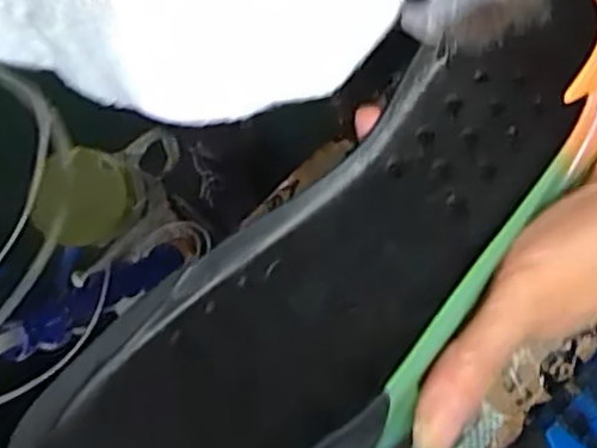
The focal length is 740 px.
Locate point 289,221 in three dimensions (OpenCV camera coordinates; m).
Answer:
(-0.003, -0.001, 0.288)

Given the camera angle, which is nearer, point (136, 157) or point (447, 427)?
point (447, 427)

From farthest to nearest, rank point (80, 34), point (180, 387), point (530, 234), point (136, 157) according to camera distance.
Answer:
1. point (136, 157)
2. point (180, 387)
3. point (530, 234)
4. point (80, 34)

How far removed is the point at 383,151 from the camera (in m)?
0.285

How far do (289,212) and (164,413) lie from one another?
0.264 feet

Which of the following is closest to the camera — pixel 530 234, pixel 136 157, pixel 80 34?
pixel 80 34

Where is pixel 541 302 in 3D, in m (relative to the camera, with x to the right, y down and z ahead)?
(0.079, 0.026, 0.238)

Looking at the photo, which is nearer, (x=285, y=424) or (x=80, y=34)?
(x=80, y=34)

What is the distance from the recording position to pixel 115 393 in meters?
0.277

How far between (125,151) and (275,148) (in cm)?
62.3

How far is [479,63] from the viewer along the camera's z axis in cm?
29.1

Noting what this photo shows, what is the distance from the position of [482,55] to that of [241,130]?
3.198ft

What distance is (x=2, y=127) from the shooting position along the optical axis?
108.3cm

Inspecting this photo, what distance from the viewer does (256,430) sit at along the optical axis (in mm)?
256

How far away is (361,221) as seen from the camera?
0.916 ft

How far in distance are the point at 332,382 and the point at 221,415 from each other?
0.126 feet

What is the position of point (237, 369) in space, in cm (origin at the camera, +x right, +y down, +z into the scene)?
(-2.0, 4.9, 27.3)

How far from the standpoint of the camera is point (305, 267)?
283mm

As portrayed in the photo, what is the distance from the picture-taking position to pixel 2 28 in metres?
0.247

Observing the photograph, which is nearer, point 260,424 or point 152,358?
point 260,424

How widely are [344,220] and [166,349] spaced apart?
0.255 ft

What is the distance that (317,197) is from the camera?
286 mm

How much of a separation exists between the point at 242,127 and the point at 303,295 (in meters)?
0.992
